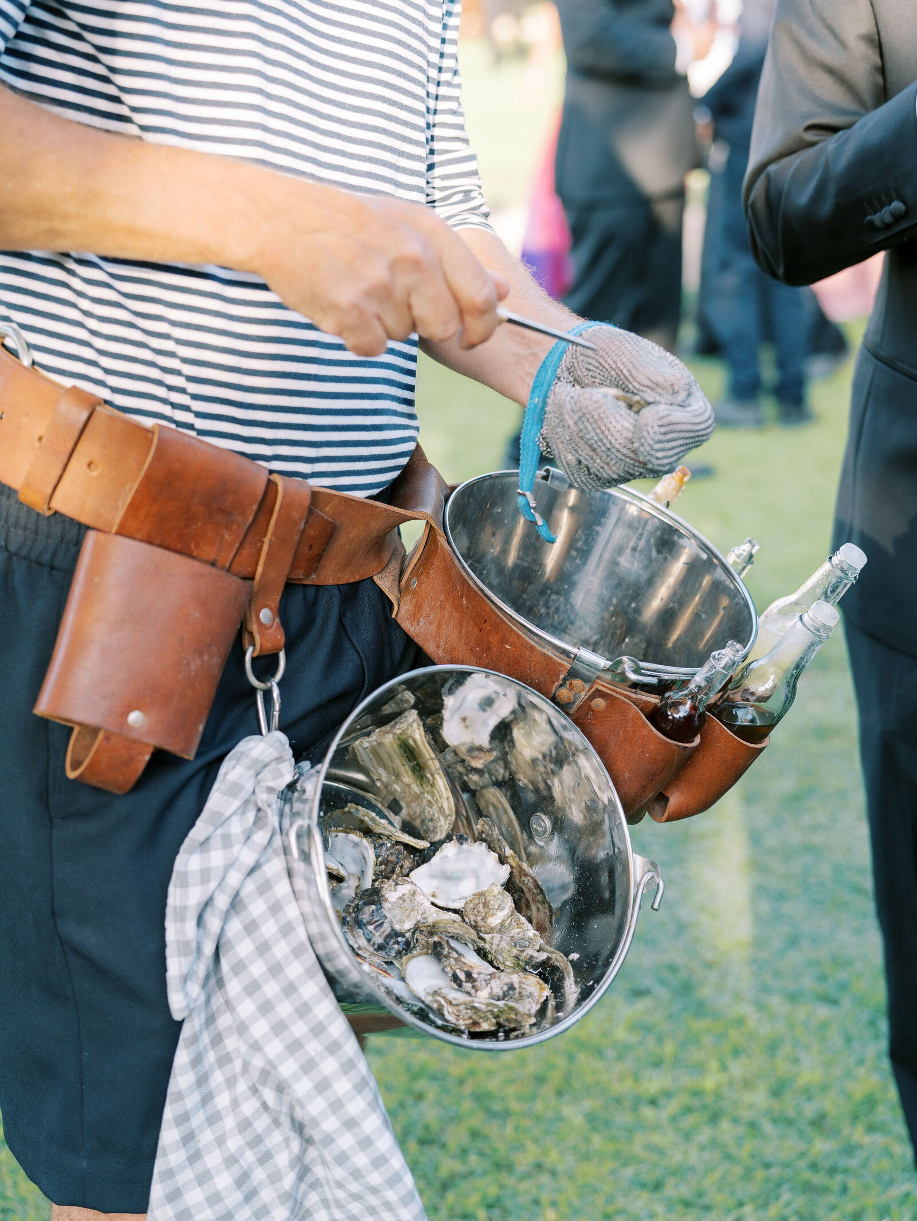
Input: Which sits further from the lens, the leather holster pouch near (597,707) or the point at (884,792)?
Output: the point at (884,792)
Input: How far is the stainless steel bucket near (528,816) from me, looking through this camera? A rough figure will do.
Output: around 97 centimeters
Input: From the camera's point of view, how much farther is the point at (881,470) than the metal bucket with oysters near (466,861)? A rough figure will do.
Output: around 27 centimeters
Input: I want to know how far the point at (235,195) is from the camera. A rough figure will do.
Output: around 79 centimeters
